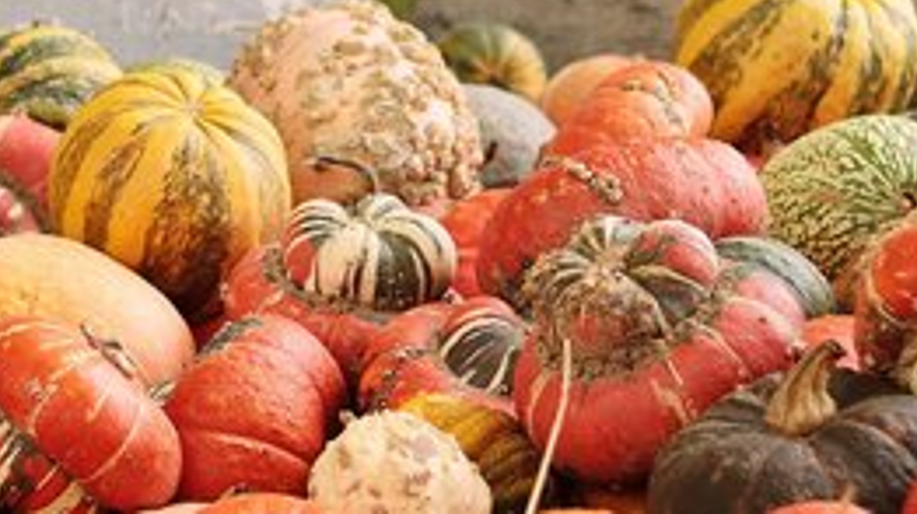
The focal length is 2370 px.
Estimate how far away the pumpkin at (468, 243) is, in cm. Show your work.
Edges: (483, 189), (466, 297)
True size ~ 14.3 cm
Apparent size = sqrt((483 - 466)**2 + (297 - 189)**2) = 109 px
Distance = focal length * true size / apparent size = 2370 * 14.3 / 109 = 310.9 cm
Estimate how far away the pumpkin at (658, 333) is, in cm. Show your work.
Edges: (537, 445), (763, 270)
True size ~ 27.3 cm
Apparent size = sqrt((763 - 537)**2 + (445 - 270)**2) = 286 px
Distance = focal length * true size / apparent size = 2370 * 27.3 / 286 = 226.2 cm
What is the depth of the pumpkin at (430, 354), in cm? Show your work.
Edges: (365, 359), (521, 344)
True size ~ 16.4 cm
Apparent size = sqrt((521 - 365)**2 + (359 - 344)**2) = 157 px
Distance = focal length * true size / apparent size = 2370 * 16.4 / 157 = 247.6 cm
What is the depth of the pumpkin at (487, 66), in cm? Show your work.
Edges: (438, 41), (549, 73)
True size ~ 20.2 cm
Apparent size = sqrt((549 - 438)**2 + (73 - 41)**2) = 116 px
Distance = focal length * true size / apparent size = 2370 * 20.2 / 116 = 412.7 cm
